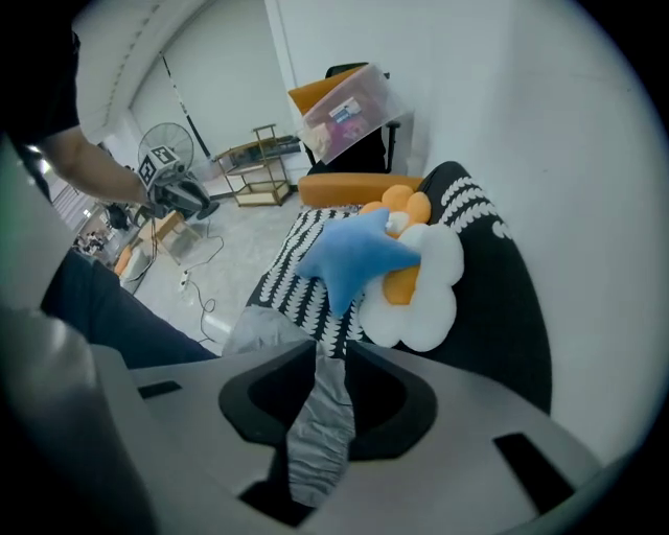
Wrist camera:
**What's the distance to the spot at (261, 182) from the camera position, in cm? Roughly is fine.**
171

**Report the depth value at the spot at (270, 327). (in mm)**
425

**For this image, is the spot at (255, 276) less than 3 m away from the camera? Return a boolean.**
true

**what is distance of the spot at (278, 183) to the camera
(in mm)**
1599

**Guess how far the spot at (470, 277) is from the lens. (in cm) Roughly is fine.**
24

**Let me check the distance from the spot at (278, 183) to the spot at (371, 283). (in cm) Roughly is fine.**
169

